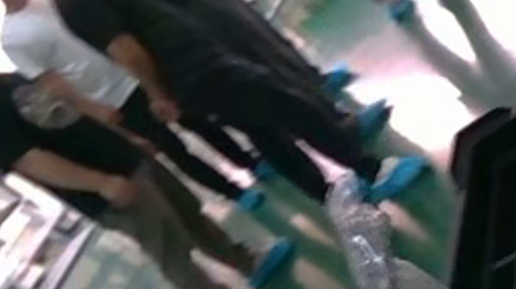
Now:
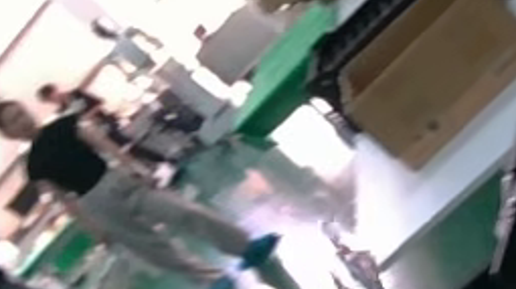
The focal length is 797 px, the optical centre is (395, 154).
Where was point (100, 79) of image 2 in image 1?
out of view
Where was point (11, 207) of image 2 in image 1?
out of view
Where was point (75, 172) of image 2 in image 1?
out of view
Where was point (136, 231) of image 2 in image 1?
out of view
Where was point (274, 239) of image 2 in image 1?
out of view
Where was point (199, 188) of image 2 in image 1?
out of view
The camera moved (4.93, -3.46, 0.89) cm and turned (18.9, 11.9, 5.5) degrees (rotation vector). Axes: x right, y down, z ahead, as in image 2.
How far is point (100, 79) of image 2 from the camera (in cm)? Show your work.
In image 1: out of view, so can't triangulate
Estimated depth ≈ 678.2 cm
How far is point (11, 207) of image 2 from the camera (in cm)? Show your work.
In image 1: out of view, so can't triangulate
Estimated depth ≈ 701.8 cm
